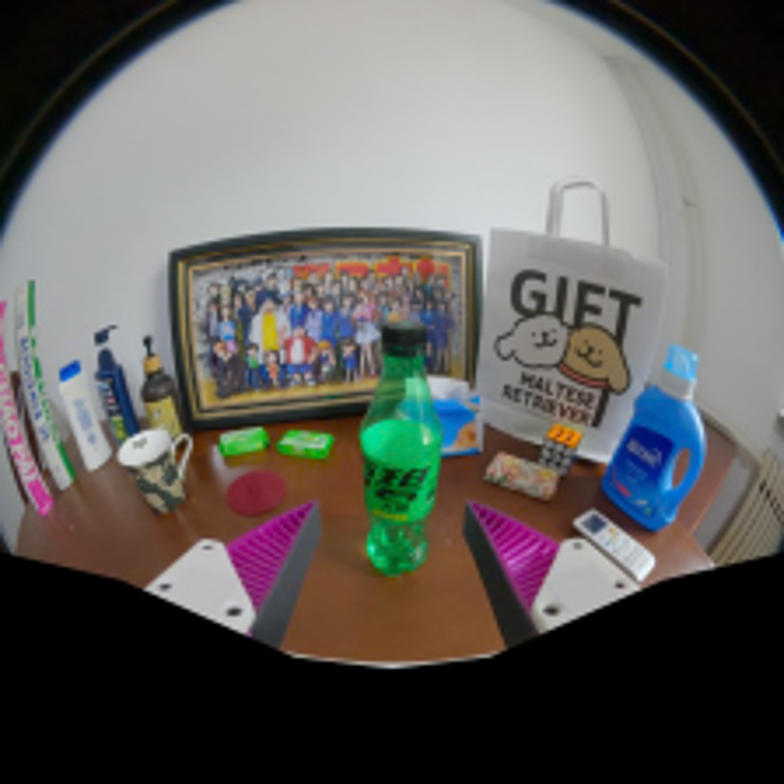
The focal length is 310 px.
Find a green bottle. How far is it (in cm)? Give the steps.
Pixel: (400, 435)
Edges: (362, 448), (439, 448)
Size in the image = 439 − 362 = 77 px
Physical size ≈ 5.5 cm
Depth = focal length × physical size ÷ size in the image = 310 × 5.5 ÷ 77 = 22.1 cm
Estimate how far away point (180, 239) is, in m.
0.448
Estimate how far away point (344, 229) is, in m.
0.487
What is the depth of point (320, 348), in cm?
54.8
